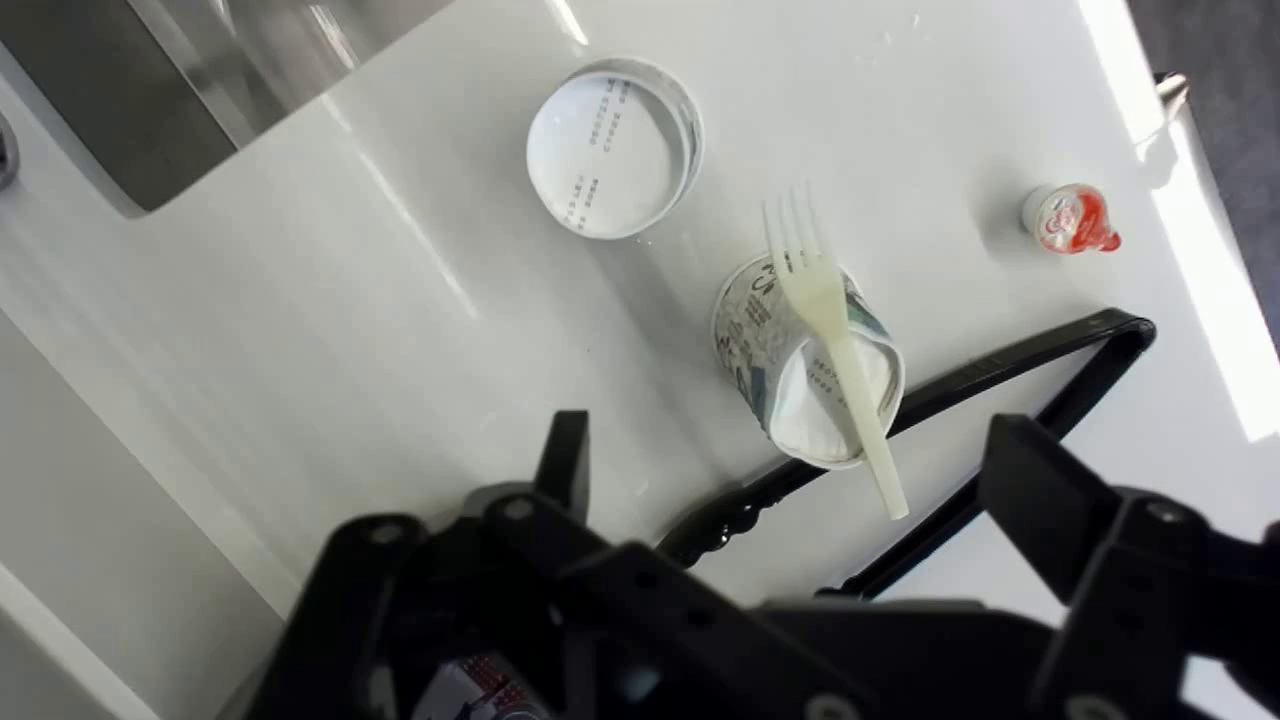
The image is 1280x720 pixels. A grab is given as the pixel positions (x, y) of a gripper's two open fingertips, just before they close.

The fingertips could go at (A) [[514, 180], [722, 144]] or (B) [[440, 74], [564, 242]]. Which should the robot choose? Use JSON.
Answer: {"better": "A", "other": "slips"}

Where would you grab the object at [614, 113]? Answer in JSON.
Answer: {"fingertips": [[552, 66], [671, 234]]}

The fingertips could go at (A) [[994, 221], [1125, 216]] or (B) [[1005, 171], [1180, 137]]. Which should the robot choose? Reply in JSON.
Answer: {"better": "A", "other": "slips"}

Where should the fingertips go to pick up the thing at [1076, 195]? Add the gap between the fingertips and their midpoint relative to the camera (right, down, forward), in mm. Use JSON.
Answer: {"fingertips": [[1036, 268], [1079, 163]], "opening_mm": 55, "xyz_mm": [214, -77, 382]}

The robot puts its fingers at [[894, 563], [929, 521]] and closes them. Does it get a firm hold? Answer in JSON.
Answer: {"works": false, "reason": "too_narrow"}

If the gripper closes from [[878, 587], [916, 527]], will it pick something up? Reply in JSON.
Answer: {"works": false, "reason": "finger_hits_object"}

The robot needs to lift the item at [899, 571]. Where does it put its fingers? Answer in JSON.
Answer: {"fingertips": [[881, 522], [943, 559]]}

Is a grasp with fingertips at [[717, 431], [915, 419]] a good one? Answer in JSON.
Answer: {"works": true}

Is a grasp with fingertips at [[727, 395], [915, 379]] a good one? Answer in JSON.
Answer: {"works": true}

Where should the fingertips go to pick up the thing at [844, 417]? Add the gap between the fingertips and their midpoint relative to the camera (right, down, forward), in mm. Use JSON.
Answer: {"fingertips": [[731, 397], [912, 380]], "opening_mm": 81, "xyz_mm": [79, 11, 330]}

